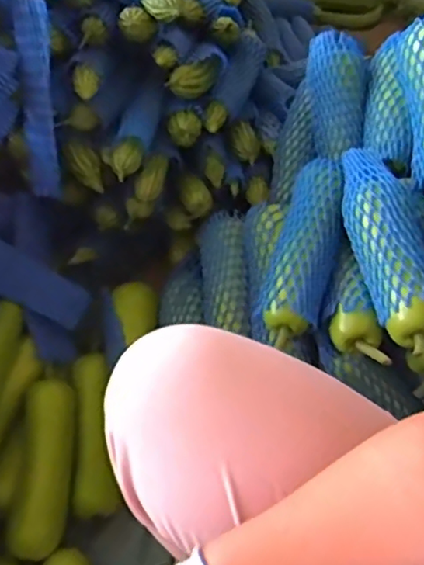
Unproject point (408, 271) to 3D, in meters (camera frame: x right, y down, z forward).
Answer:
(0.206, -0.012, 0.611)

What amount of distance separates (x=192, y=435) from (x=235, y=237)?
40.8cm

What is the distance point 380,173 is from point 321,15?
0.782m

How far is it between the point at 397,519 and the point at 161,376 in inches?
7.46

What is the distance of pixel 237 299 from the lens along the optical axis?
754mm

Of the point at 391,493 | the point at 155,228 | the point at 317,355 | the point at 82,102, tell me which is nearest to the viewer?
the point at 391,493

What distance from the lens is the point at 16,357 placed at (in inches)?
30.25

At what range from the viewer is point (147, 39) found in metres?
0.789

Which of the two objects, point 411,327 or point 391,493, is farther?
point 411,327

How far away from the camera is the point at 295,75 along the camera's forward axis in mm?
968

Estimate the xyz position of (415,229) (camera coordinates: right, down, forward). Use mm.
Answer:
(225, -59, 644)

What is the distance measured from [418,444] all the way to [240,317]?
1.297 ft

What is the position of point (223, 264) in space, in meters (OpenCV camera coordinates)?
(0.015, -0.024, 0.783)

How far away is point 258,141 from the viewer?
89.3 centimetres

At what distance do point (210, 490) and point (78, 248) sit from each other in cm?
54.4

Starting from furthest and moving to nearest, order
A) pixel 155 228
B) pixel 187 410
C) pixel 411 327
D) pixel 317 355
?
pixel 155 228 > pixel 317 355 > pixel 411 327 > pixel 187 410

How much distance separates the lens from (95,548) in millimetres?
723

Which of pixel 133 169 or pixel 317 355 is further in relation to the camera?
pixel 133 169

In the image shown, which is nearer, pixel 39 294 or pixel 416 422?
pixel 416 422

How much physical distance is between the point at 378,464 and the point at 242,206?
1.897 ft

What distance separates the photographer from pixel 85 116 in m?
0.789

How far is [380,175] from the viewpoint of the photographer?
0.680 m

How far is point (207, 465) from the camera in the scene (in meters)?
0.430
